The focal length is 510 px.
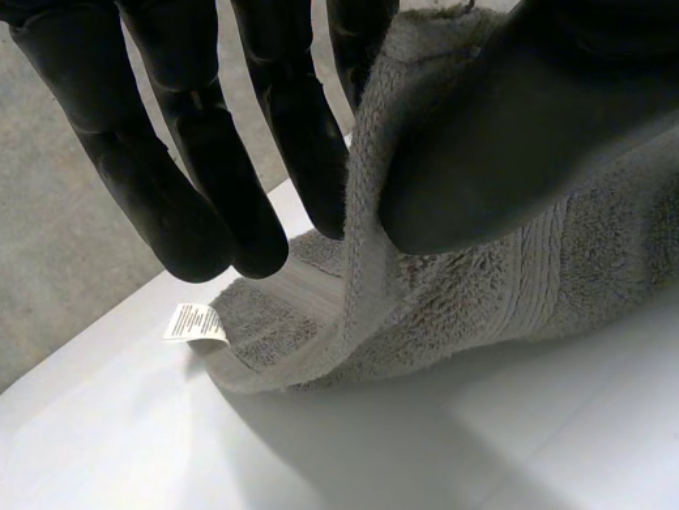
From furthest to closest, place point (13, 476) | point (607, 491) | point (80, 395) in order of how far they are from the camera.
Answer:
point (80, 395)
point (13, 476)
point (607, 491)

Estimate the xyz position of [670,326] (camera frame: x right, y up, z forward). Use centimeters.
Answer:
(12.5, -2.7, 19.0)

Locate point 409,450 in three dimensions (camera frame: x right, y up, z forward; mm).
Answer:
(28, -79, 204)

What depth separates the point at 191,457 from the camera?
282 mm

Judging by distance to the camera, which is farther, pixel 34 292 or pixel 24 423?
pixel 34 292

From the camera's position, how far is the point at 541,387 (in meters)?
0.196

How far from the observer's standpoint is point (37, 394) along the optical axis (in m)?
0.517

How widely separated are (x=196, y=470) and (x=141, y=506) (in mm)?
36

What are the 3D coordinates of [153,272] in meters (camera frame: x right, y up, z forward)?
(-0.232, -0.022, 0.639)

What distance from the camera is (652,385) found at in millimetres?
173

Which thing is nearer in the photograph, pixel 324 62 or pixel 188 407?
pixel 188 407

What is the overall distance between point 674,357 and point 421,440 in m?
0.098

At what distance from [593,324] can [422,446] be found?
83 millimetres

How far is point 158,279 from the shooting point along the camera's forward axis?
2.036ft

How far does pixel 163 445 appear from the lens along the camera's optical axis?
30.9cm

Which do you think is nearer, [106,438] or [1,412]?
[106,438]

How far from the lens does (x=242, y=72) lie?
636 mm

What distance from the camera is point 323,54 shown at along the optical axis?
673 millimetres

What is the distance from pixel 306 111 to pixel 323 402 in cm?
15.9

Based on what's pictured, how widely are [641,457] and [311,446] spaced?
138mm

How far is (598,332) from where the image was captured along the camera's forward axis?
0.661 ft

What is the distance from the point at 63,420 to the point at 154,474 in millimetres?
191

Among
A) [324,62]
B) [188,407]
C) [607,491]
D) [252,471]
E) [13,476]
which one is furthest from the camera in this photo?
[324,62]
